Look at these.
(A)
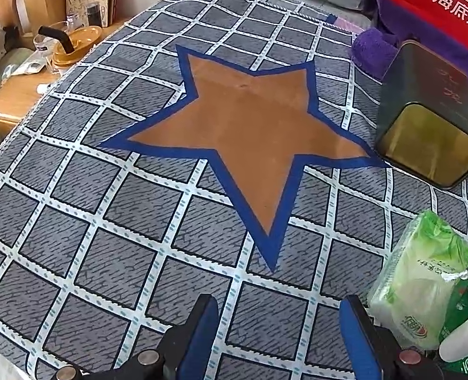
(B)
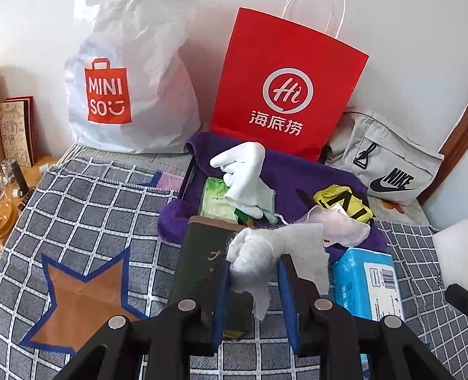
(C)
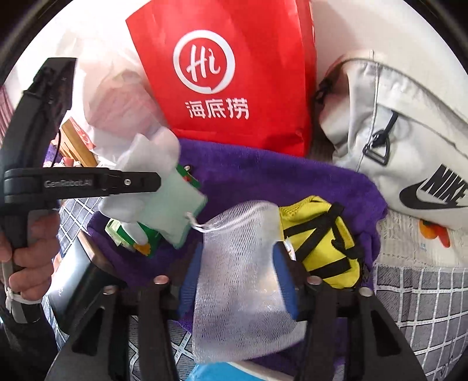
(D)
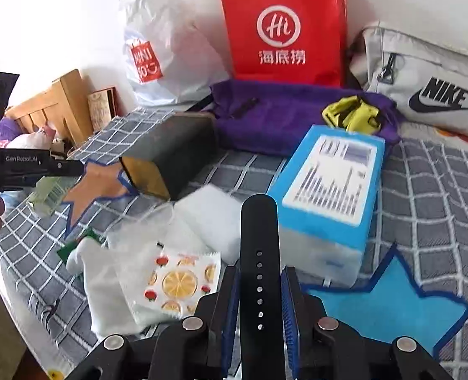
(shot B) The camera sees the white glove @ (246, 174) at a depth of 29.8 cm.
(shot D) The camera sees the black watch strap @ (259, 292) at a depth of 10.3 cm.
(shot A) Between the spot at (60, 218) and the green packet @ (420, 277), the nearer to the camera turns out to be the green packet @ (420, 277).
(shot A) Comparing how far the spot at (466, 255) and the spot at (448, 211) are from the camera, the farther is the spot at (448, 211).
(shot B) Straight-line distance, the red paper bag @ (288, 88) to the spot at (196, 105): 16.1 cm.
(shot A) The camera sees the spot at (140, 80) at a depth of 21.3 cm.
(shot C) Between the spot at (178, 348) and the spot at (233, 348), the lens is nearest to the spot at (233, 348).
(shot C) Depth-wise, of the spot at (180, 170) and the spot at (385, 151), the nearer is the spot at (385, 151).
